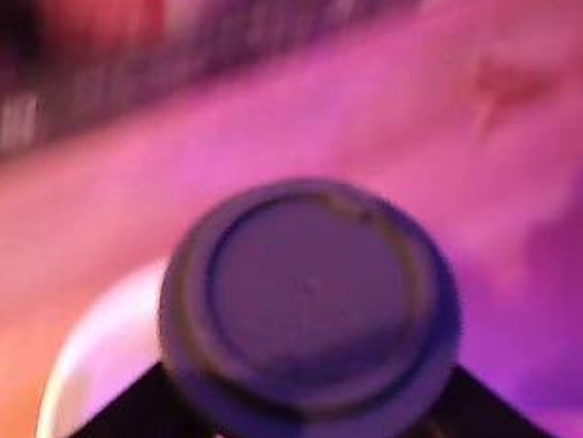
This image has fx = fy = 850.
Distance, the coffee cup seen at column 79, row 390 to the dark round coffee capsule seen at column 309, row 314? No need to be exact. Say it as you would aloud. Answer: thirteen centimetres
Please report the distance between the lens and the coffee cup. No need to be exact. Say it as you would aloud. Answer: twenty-one centimetres
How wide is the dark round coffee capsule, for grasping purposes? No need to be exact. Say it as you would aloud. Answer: three centimetres
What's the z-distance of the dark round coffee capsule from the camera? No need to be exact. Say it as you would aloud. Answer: nine centimetres
